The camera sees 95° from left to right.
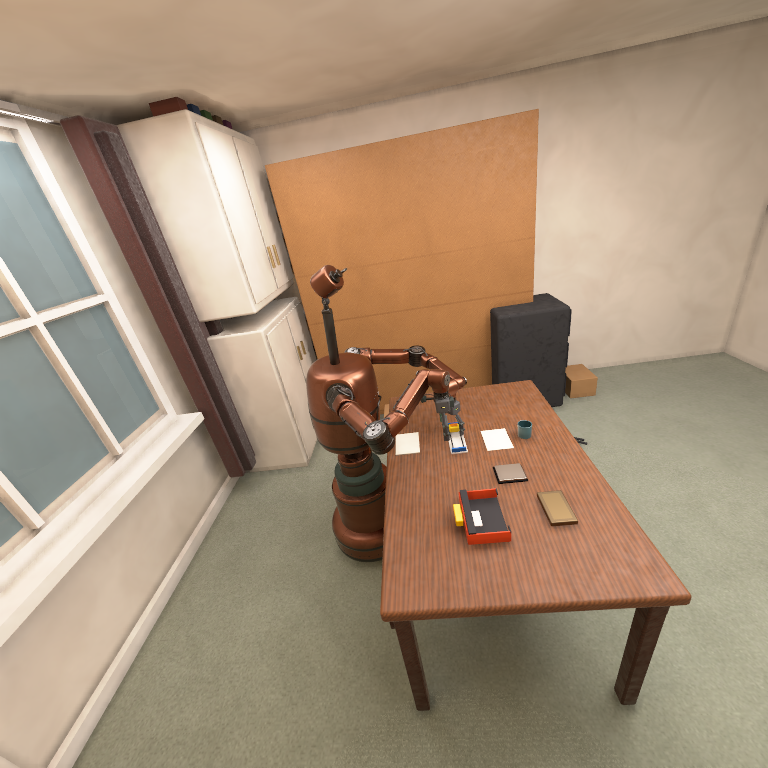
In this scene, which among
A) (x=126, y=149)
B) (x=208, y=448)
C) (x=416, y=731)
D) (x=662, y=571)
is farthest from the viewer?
(x=208, y=448)

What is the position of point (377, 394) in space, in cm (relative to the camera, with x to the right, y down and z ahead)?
(-3.5, 5.7, 188.4)

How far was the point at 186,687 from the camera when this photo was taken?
5.744 feet

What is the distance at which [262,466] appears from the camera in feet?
10.385

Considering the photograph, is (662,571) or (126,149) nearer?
(662,571)

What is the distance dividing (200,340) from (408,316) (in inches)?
68.00

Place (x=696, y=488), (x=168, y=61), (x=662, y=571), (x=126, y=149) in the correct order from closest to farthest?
(x=662, y=571) < (x=168, y=61) < (x=126, y=149) < (x=696, y=488)

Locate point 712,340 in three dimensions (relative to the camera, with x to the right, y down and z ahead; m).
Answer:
(3.432, -0.454, 3.651)

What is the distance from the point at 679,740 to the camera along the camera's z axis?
1.321 m

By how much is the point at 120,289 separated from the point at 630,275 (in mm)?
4245

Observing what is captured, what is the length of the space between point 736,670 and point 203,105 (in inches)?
158.97

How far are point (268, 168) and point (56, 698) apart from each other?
3347 mm

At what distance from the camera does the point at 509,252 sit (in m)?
2.935

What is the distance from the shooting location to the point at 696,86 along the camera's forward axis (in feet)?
8.926

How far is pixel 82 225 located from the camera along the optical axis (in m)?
2.009

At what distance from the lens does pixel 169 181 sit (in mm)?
2138

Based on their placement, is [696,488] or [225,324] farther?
[225,324]

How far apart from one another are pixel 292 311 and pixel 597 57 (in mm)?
3117

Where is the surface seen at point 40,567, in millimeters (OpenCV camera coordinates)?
(-1455, 778, 1481)

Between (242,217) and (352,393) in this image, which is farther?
(242,217)

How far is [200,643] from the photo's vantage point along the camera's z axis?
6.331 ft

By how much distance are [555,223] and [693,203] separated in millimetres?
1175

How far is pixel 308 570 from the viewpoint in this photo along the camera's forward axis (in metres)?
2.219
